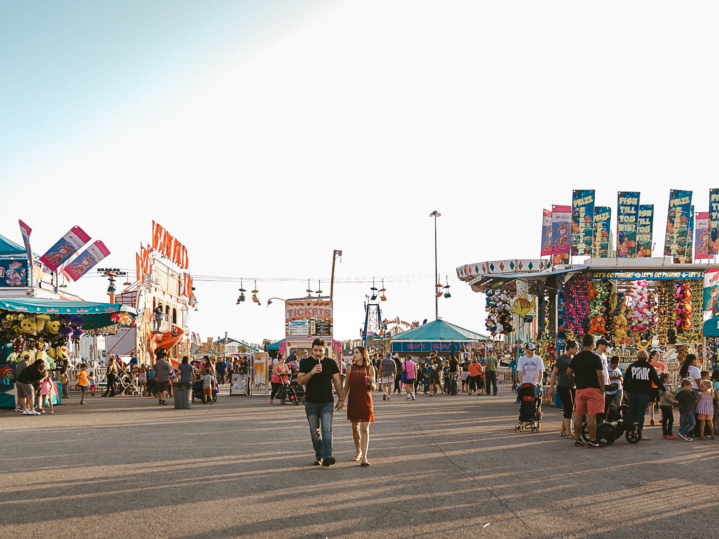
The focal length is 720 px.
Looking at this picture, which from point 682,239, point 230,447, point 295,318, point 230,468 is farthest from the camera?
point 295,318

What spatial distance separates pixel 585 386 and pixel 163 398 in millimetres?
14152

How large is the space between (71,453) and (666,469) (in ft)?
26.6

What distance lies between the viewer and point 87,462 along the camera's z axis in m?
9.41

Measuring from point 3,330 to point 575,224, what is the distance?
16.1m

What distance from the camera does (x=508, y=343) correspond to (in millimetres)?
49135

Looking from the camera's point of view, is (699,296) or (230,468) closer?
(230,468)

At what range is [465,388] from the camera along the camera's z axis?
29994 millimetres

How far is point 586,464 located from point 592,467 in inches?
12.9

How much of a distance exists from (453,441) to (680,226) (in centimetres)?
1198

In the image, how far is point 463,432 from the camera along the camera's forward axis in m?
13.0

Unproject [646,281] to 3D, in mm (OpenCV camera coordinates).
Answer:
(8038, 337, 20511)

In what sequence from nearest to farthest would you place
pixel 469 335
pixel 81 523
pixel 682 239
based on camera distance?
pixel 81 523 < pixel 682 239 < pixel 469 335

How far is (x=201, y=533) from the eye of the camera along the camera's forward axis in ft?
18.7

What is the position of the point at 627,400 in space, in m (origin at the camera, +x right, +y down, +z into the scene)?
(4.79, 2.35, 13.09)

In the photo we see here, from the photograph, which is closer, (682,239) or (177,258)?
(682,239)

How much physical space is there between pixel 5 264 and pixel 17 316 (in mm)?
5707

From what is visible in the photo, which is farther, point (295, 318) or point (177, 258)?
point (177, 258)

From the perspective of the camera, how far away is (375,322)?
2296 inches

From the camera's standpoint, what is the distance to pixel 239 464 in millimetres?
9183

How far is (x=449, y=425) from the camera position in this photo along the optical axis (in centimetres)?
1444

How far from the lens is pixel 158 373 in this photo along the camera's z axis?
2116 centimetres

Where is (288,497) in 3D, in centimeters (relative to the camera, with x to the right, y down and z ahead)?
(-71, 228, 713)
